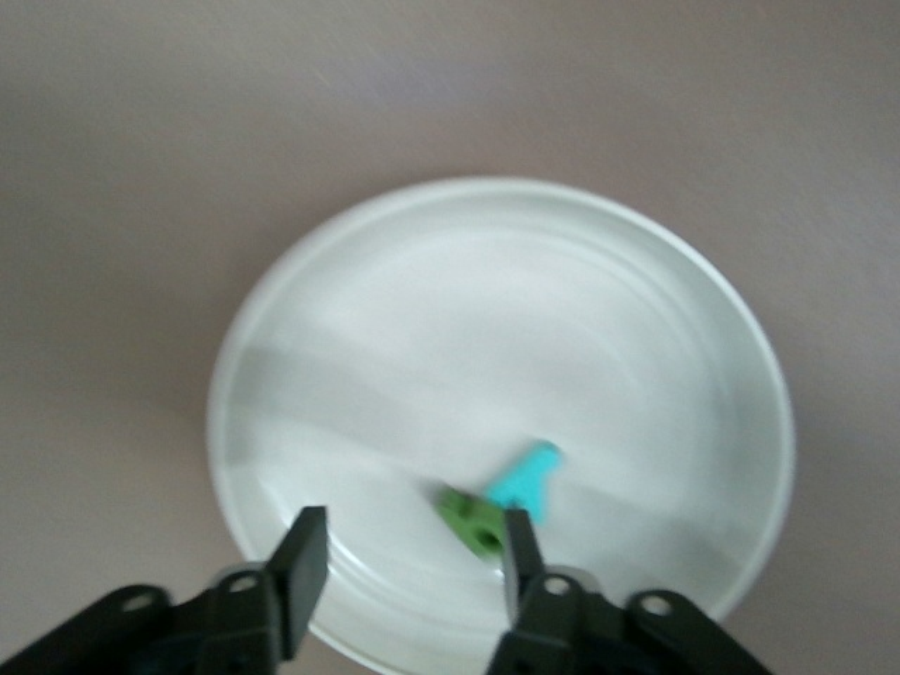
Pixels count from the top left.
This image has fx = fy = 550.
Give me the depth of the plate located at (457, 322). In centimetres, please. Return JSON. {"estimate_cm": 19.5}
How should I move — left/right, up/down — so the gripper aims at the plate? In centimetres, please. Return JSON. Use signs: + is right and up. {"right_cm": 1.3, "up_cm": 6.2}
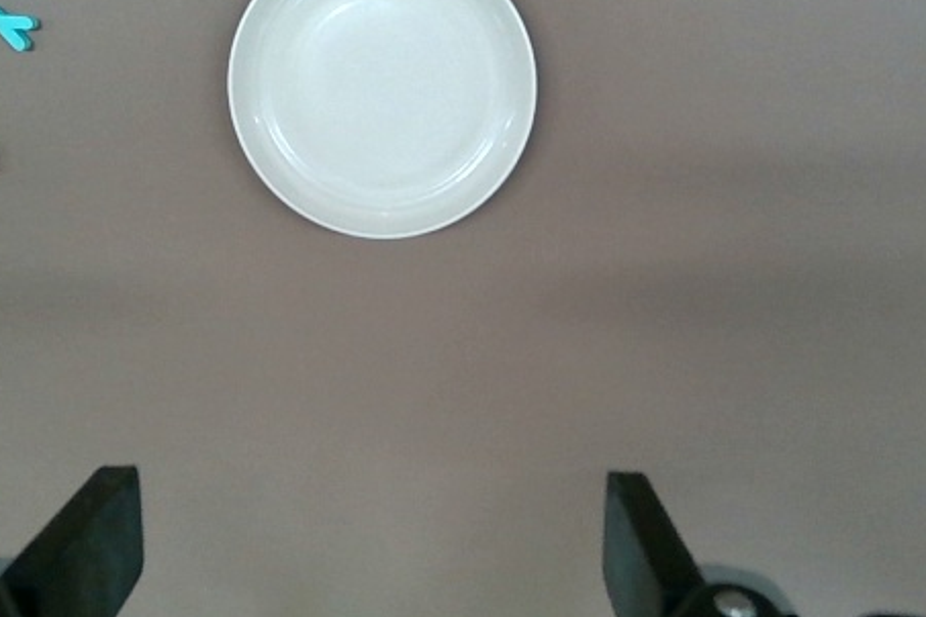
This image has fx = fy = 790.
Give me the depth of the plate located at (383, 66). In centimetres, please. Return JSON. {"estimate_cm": 52.3}
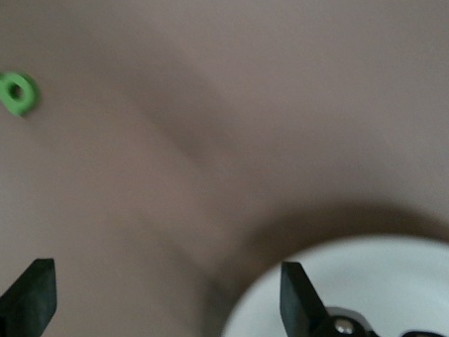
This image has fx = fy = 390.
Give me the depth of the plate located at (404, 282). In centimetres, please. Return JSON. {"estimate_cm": 22.2}
